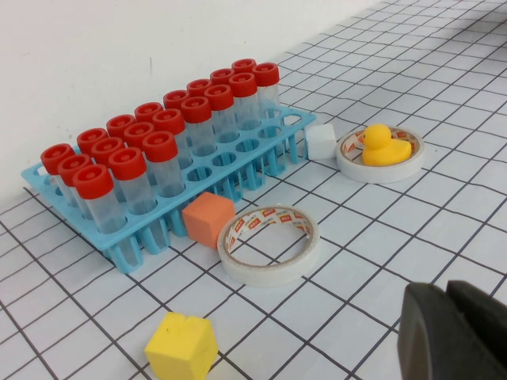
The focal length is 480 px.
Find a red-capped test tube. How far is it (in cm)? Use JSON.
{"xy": [161, 148], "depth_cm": 41.6}
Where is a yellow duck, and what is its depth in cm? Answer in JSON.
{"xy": [384, 150], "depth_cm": 50.3}
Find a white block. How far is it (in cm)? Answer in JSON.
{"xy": [321, 138], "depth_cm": 54.3}
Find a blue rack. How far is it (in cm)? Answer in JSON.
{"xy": [238, 166], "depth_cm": 47.6}
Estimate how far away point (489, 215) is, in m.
0.43
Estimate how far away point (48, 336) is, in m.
0.40
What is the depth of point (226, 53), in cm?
77.0
